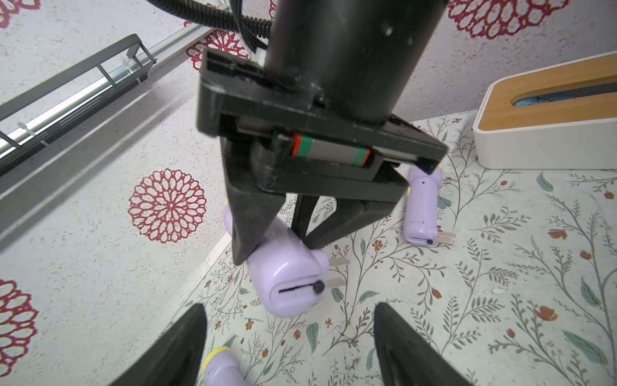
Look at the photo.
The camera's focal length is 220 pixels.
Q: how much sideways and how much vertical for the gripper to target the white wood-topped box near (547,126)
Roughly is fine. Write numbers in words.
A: right: twenty-eight centimetres, up: four centimetres
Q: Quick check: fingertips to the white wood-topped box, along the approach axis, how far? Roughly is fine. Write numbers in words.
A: eighteen centimetres
